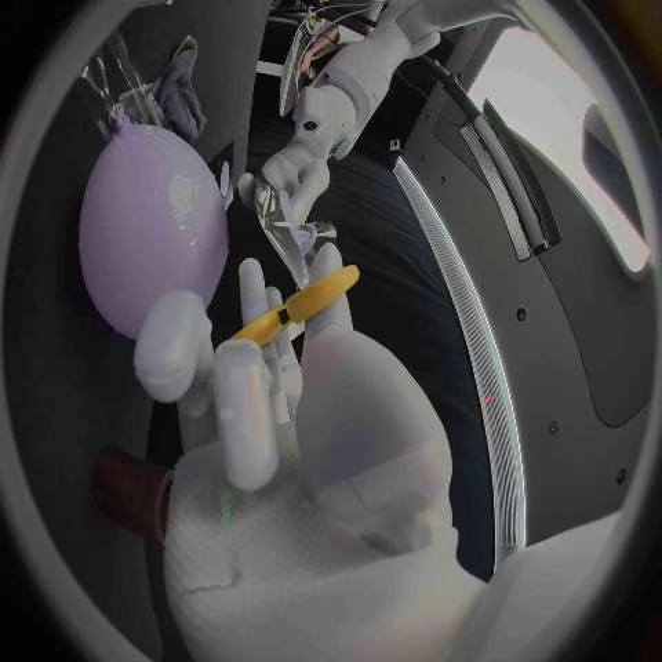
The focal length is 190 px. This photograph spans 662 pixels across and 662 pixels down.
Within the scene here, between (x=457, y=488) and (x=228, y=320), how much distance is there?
131.9 cm

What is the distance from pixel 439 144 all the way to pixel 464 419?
7.474 feet

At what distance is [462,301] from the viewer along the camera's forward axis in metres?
1.265

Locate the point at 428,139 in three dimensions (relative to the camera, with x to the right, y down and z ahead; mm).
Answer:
(1281, -1906, 1647)

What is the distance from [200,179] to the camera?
11.9cm

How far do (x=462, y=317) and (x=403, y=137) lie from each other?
7.473ft

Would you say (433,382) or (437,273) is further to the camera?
(437,273)

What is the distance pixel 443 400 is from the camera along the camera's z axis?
36.37 inches

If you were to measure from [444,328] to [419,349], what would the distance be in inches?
14.33

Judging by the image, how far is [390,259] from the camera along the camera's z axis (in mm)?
1264

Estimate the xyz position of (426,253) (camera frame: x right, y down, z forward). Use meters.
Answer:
(0.947, -0.578, 1.536)

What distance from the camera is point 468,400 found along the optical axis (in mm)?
988

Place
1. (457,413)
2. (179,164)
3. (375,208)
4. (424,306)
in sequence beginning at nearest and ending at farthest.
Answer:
(179,164), (457,413), (424,306), (375,208)

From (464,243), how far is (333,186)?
119.9 cm

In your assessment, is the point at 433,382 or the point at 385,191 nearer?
the point at 433,382

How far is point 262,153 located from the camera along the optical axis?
135.1 centimetres

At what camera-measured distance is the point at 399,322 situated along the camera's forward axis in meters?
1.043

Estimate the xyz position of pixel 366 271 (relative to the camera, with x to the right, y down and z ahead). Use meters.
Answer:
(0.250, -0.293, 1.112)

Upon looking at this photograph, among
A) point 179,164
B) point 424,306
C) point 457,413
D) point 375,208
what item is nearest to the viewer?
point 179,164

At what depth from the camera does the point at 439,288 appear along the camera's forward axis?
1.369 m

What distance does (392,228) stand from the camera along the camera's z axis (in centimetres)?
147.9

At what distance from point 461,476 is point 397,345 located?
0.724 metres

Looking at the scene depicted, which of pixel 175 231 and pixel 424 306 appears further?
pixel 424 306
